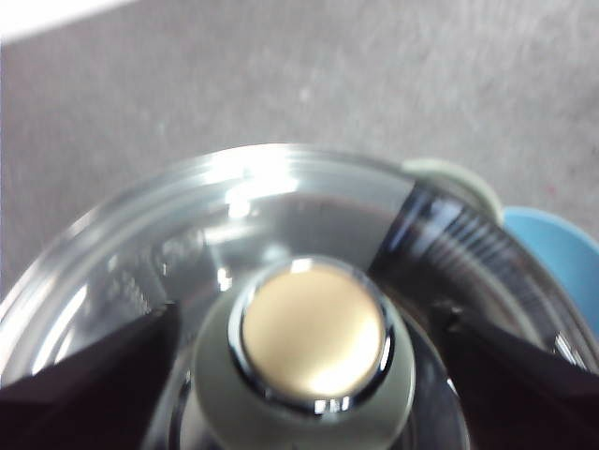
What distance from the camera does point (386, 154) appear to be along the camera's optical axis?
0.421 m

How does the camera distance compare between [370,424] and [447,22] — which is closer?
[370,424]

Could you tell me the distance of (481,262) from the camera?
20.3 centimetres

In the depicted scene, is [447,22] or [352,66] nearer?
[352,66]

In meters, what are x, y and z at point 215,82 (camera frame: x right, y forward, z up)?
(-0.099, 0.466, 0.156)

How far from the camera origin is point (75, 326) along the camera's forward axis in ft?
0.596

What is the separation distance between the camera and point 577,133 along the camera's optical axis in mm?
453

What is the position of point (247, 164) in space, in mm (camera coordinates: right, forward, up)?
(-30, 217, 31)

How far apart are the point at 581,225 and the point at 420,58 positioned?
263mm

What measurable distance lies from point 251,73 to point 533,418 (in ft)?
1.508

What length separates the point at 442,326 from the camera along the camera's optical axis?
124 mm

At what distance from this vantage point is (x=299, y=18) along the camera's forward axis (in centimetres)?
54.9

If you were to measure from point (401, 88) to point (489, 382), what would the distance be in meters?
0.430

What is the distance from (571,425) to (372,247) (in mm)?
152

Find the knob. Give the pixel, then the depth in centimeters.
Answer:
[314,338], 11.7 centimeters

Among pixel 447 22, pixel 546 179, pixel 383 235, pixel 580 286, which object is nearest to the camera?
pixel 383 235

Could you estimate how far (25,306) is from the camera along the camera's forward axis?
0.553 ft

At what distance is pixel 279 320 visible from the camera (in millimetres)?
119
